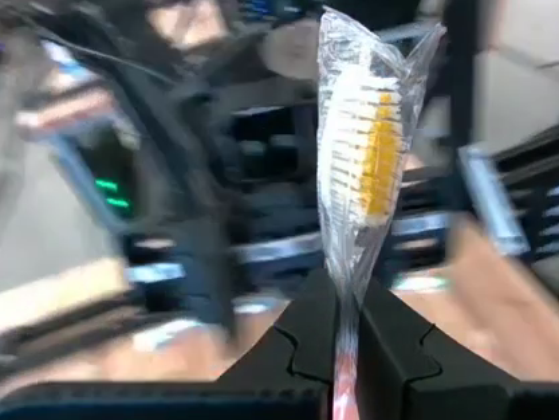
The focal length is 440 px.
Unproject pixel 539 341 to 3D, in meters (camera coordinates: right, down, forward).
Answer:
(0.282, 0.142, 0.451)

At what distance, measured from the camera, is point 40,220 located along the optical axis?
256.1 cm

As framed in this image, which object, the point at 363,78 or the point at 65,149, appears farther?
the point at 65,149

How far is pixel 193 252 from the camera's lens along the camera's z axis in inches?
8.43

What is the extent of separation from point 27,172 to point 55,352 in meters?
2.890

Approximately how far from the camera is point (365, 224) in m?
0.093

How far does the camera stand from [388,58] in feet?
0.280

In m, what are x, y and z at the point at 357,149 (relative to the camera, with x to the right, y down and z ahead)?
(0.016, -0.013, 0.091)

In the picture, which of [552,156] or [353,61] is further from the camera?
[552,156]

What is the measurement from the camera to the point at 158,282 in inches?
9.56

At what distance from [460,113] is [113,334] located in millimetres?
550

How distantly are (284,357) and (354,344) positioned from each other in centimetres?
2.9

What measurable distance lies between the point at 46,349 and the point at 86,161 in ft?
3.643

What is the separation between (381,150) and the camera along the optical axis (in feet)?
0.293

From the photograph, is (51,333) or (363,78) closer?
(363,78)

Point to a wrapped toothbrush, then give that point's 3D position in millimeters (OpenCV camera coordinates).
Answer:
(362, 128), at (17, -17, 90)

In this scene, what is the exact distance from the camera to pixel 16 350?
0.616 meters

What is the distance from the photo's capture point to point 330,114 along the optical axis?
9.3cm
